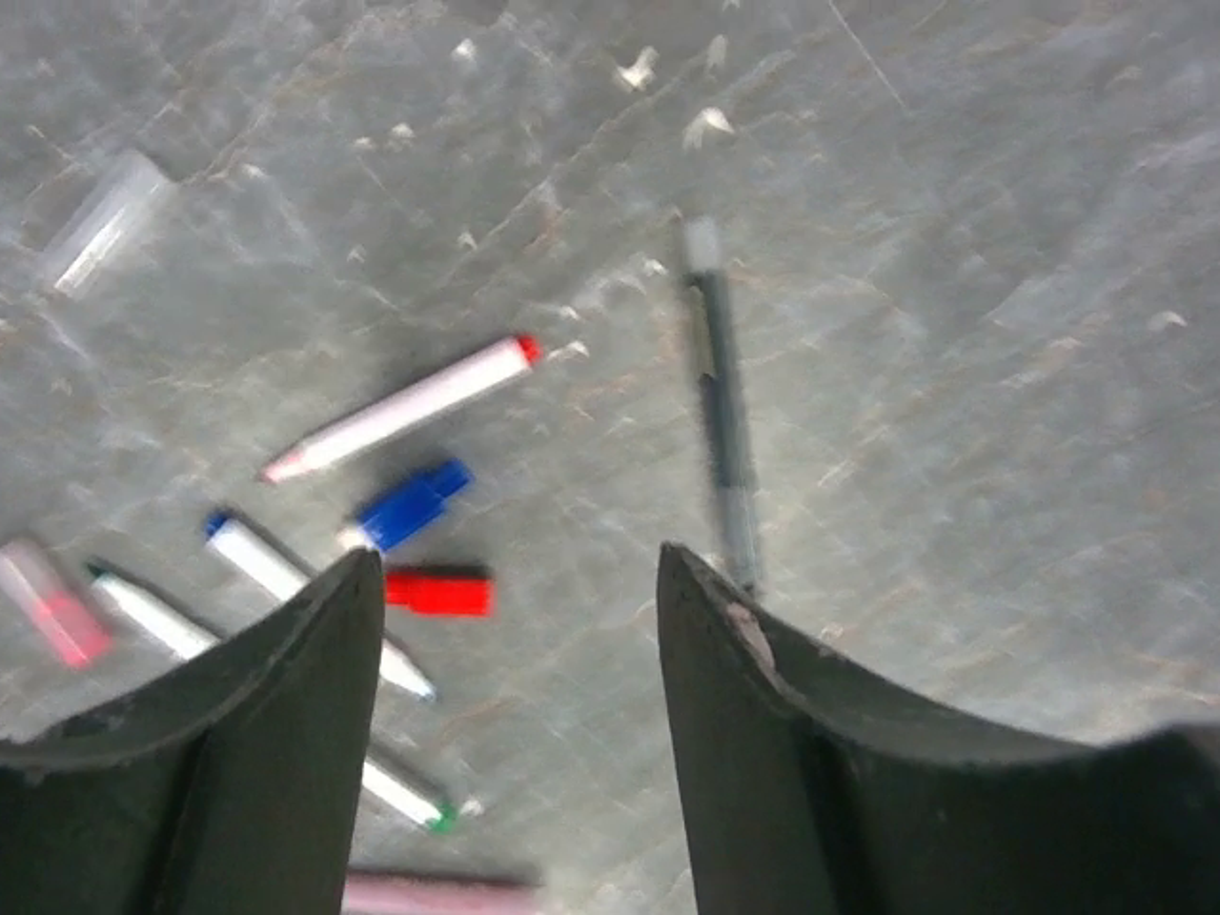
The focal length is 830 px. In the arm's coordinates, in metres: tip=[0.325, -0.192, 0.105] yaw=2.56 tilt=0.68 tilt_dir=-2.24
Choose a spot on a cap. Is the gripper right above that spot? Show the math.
Cap: at (412, 506)
Spot straight below the gripper: (497, 457)
Error right in the picture ≈ -0.025 m
Error up in the picture ≈ -0.011 m
Picture right, in the arm's axes = (cos(yaw), sin(yaw)) = (cos(2.56), sin(2.56)) = (-0.836, 0.549)
Picture up, in the arm's axes = (-sin(yaw), cos(yaw)) = (-0.549, -0.836)
Move = error right × picture right + error up × picture up = -0.025 × (-0.836, 0.549) + (-0.011) × (-0.549, -0.836) = (0.027, -0.005) m
Target = tip + move = (0.325, -0.192) + (0.027, -0.005) = (0.352, -0.197) m
Distance to move = √(0.027² + (-0.005)²) = 0.027 m
Lined up (within 0.02 m)? 0.027 ≥ 0.02, so no
